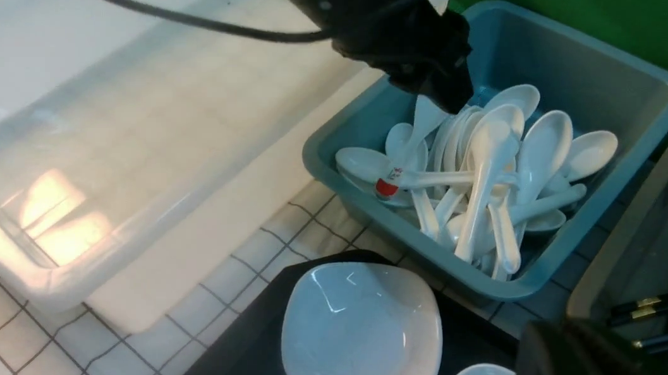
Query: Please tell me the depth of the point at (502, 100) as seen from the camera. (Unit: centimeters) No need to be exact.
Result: ~59 centimeters
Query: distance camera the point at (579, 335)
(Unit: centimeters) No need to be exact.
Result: ~10 centimeters
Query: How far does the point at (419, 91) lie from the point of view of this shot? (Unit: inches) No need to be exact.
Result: ~16 inches
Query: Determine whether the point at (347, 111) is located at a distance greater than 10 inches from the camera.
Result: Yes
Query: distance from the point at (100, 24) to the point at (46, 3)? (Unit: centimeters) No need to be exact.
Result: ~7 centimeters
